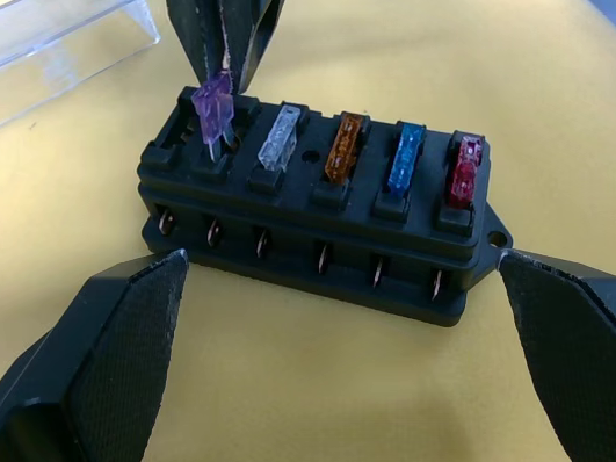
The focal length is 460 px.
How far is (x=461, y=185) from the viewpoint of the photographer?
0.376 feet

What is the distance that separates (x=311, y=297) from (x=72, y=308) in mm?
74

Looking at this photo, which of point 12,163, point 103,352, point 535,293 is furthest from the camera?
point 12,163

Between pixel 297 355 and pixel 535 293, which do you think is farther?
pixel 297 355

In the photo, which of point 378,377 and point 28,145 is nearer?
point 378,377

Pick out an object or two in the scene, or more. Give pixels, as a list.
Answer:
- clear cover (35, 50)

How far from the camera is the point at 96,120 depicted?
6.92 inches

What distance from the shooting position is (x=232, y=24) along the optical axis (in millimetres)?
104

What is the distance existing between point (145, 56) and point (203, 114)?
0.107m

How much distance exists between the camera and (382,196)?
0.115 meters

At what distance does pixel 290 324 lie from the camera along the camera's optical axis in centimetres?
12.9

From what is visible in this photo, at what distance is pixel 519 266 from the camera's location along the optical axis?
0.096m

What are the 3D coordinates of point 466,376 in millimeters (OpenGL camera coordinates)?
(40, -37, -119)

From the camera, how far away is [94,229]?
14.8cm

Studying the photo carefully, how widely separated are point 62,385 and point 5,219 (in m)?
0.119

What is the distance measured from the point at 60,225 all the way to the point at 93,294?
91 millimetres

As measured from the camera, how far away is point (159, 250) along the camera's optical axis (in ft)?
0.441

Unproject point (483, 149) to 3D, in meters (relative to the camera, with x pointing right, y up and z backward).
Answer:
(0.047, 0.022, -0.124)
